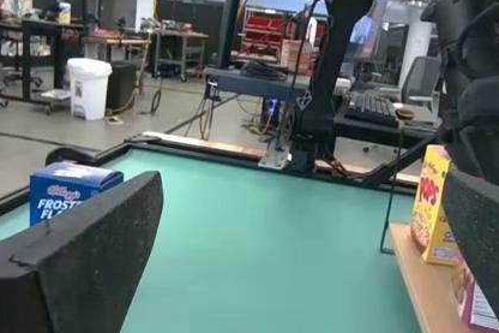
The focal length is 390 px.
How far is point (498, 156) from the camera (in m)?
0.315
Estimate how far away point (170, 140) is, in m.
0.920
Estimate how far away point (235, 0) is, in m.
1.311
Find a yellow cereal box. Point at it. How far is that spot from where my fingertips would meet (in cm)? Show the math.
Where the fingertips would meet: pixel (305, 188), depth ≈ 11.0 cm
Yellow cereal box: pixel (430, 230), depth ≈ 44.4 cm
Ahead = object depth - fingertip depth = 44.4 - 11.0 = 33.4 cm
Right of the fingertips ≈ 17.4 cm
Down from the fingertips ≈ 10.6 cm
Straight-line distance = sqrt(ahead^2 + right^2 + down^2) = sqrt(33.4^2 + 17.4^2 + 10.6^2) = 39.1 cm
